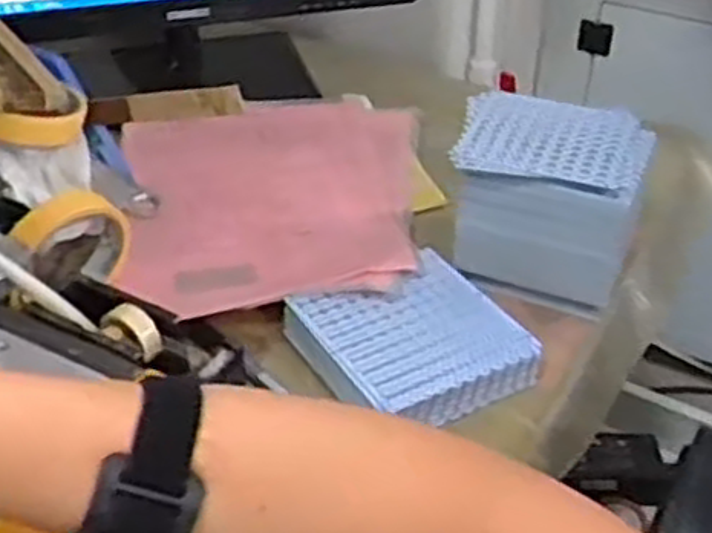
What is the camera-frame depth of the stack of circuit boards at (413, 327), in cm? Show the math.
Opposite edges: (285, 302), (541, 362)
Actual size across the view ≈ 17.0 cm
Size in the image = √((541 − 285)² + (362 − 302)²) = 263 px
Focal length ≈ 1040 px
Distance from the camera = focal length × actual size ÷ size in the image = 1040 × 17.0 ÷ 263 = 67.2 cm
